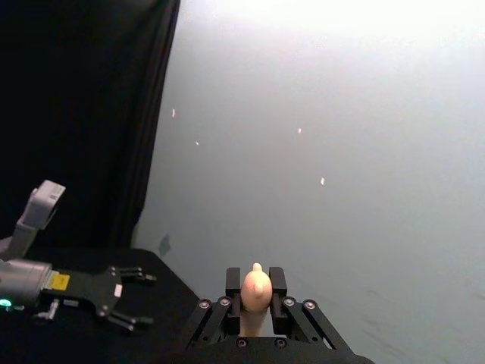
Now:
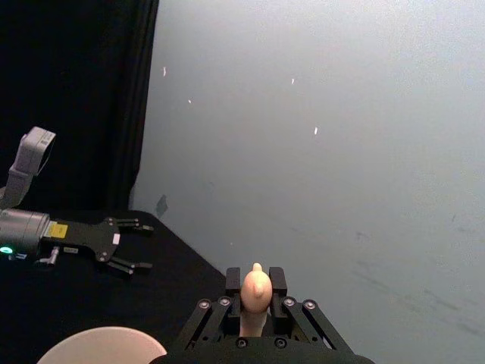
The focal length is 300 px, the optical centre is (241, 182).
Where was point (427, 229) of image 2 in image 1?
[439, 289]
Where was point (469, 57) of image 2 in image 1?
[473, 118]
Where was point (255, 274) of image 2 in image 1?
on the gripper
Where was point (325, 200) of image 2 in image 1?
[332, 252]
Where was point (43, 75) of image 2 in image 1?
[56, 115]
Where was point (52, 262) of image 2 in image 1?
[51, 317]
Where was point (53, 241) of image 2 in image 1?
[53, 293]
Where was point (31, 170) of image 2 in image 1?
[38, 224]
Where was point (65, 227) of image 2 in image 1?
[67, 277]
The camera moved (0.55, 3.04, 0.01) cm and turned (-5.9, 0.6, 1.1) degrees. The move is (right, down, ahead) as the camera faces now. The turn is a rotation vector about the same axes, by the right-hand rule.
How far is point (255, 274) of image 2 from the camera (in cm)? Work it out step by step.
In image 1: it moves with the camera, so can't triangulate
Depth by eye: about 16.0 cm
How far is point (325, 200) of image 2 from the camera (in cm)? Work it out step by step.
In image 1: (332, 252)
Lens distortion: small
Corrected for the turn = (332, 252) rotated by (5.9, -0.6, -1.1) degrees = (328, 218)
Shift in y = 218 - 200 = 18 px
Pixels from centre = 218 - 182 = 36 px
Depth = (focal length * move down - pixels from centre * move ahead) / shift = (300 * 3.04 - 36 * 0.01) / 18 = (912 - 0.36) / 18 = 911.64 / 18 = 50.6 cm
